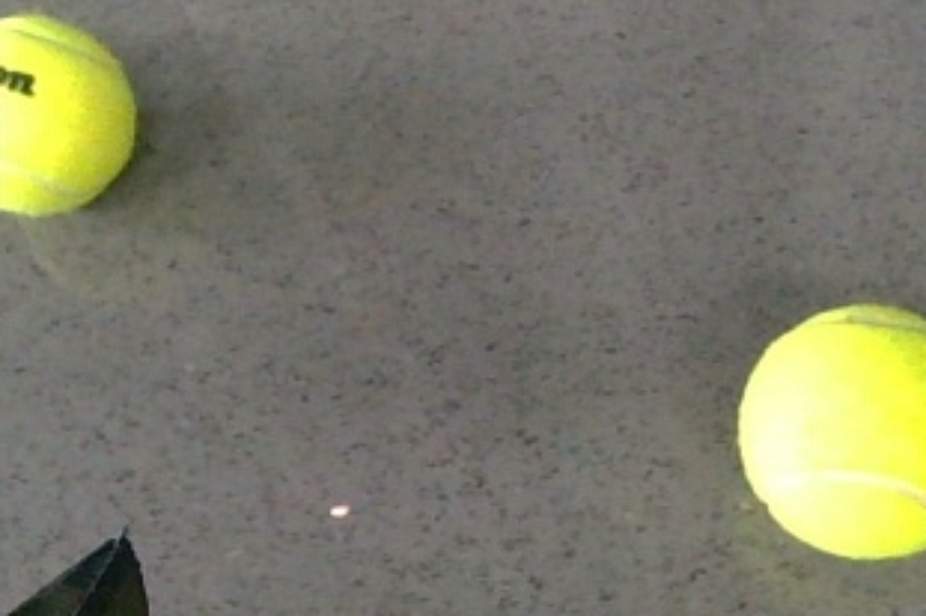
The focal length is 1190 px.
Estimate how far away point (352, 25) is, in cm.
48.5
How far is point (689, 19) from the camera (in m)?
0.458
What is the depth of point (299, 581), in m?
0.365
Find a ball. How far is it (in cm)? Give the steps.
Location: (864, 421)
Edge pixels: (867, 305), (867, 557)
Size in pixels = 557 - 305 = 252 px
Real size ≈ 6.6 cm
Distance = focal length * real size / size in pixels = 1190 * 6.6 / 252 = 31.2 cm
